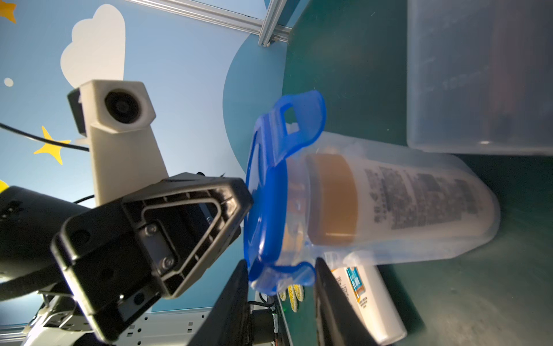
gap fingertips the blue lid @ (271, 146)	6 cm.
